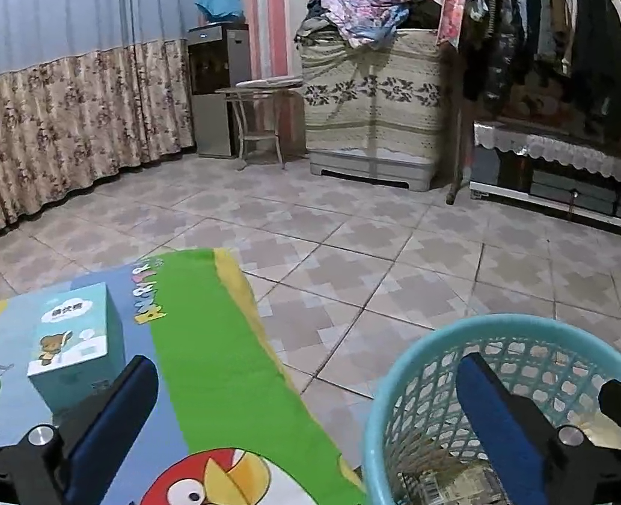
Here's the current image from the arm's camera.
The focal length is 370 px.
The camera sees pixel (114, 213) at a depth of 1.86 metres.
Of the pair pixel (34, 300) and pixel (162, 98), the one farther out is pixel (162, 98).
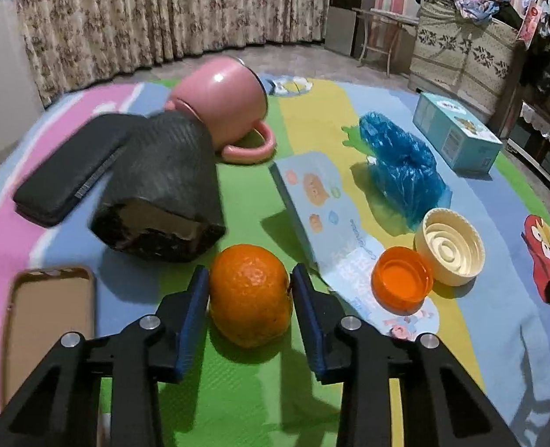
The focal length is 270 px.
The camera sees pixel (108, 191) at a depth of 0.11 metres.
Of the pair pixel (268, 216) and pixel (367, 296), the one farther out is pixel (268, 216).
